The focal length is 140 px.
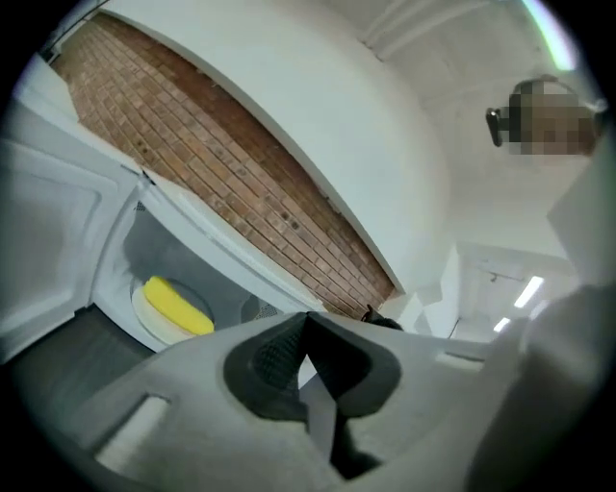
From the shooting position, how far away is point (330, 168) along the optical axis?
2.007 ft

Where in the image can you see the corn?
(176, 306)

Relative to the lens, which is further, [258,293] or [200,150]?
[200,150]

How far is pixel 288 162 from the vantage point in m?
0.654

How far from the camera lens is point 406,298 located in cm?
105.5

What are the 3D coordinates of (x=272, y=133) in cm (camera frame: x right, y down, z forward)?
(-15.9, -51.1, 55.6)

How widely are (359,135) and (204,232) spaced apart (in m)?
0.848

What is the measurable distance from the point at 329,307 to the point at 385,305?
23.21 inches

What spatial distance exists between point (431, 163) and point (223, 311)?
5.915ft

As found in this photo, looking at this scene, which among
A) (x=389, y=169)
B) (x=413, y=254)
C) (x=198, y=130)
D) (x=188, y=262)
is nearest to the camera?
(x=188, y=262)

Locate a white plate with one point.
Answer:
[147, 324]

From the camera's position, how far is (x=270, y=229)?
677mm

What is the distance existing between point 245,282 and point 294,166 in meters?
0.648

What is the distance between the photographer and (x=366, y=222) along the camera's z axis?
2.445 ft

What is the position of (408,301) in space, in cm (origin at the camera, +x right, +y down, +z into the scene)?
(83.4, 46.9, 101.9)

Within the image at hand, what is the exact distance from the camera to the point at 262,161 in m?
0.607

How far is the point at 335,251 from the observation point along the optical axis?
33.55 inches

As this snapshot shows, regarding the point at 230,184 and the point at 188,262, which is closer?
the point at 188,262

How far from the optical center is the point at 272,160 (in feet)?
2.050
